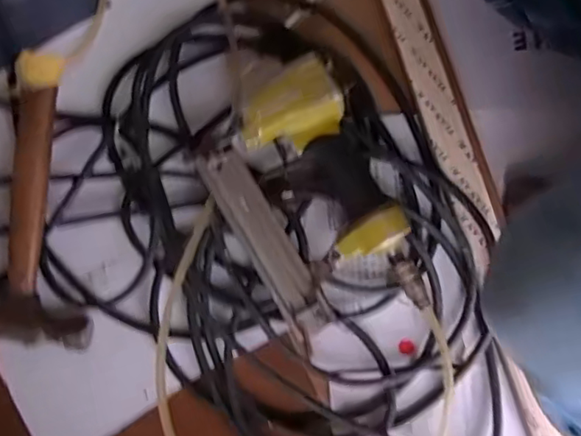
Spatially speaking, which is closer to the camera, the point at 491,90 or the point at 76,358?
the point at 76,358

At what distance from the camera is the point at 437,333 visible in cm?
58.7

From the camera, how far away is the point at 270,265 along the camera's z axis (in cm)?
55.9

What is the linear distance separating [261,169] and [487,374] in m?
0.305

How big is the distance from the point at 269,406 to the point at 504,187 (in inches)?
13.16

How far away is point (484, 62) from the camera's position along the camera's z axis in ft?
2.199

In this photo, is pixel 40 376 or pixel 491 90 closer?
pixel 40 376

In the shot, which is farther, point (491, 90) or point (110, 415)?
point (491, 90)

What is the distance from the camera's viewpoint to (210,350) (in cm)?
60.5

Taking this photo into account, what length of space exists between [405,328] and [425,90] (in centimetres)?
25.3

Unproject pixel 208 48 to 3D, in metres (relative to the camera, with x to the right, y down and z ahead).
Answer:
(-0.090, -0.184, 0.640)

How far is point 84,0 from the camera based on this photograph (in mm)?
797

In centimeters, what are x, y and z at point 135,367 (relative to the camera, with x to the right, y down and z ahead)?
(-16.0, 15.5, 60.3)

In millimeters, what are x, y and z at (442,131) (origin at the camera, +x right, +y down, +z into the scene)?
(160, -91, 636)

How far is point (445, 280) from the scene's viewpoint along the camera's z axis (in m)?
0.635

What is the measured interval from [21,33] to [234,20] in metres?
0.326

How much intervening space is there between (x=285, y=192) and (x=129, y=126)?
0.608 ft

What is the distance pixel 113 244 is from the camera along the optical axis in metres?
0.614

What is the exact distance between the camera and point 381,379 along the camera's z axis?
0.579 meters

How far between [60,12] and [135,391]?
0.522 meters

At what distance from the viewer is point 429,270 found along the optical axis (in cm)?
60.6
